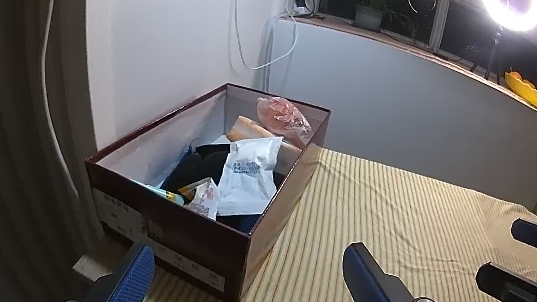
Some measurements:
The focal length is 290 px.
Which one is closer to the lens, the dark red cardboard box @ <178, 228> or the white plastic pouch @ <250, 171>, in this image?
That's the dark red cardboard box.
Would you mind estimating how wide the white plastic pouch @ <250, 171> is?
That'd be about 60 millimeters.
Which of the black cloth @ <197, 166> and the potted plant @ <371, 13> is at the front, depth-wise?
The black cloth, it seems.
